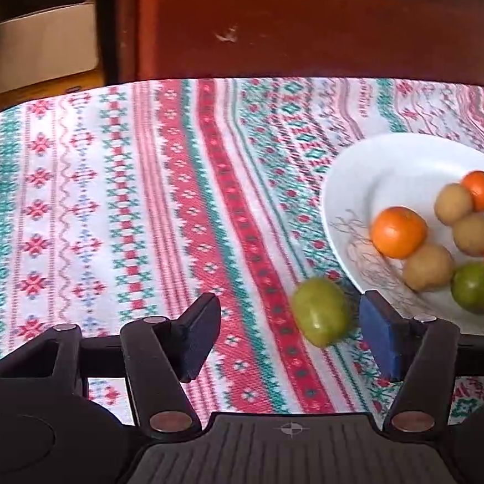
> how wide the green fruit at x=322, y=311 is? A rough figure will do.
3 cm
